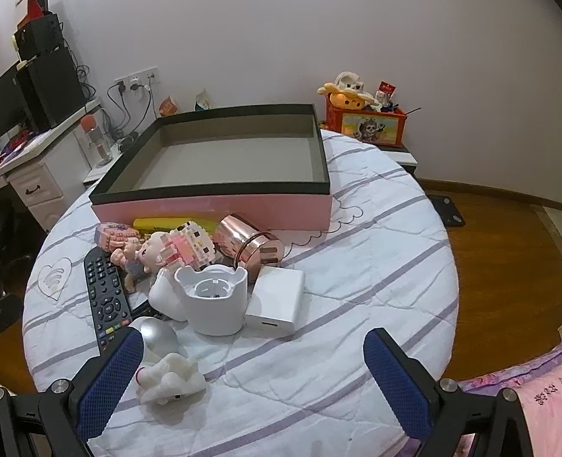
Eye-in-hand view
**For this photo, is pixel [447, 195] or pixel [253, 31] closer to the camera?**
pixel [253, 31]

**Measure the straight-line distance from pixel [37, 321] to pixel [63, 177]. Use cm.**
95.8 centimetres

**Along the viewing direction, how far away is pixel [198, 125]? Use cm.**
43.1 centimetres

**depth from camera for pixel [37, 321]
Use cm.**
19.3 centimetres

